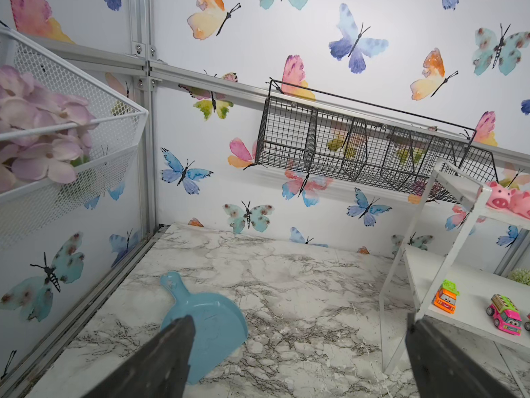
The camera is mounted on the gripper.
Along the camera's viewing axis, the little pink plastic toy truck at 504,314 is 13.8 inches out.
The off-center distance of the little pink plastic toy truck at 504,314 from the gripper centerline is 12.5 inches right.
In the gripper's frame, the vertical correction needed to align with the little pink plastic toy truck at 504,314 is 8.6 inches down.
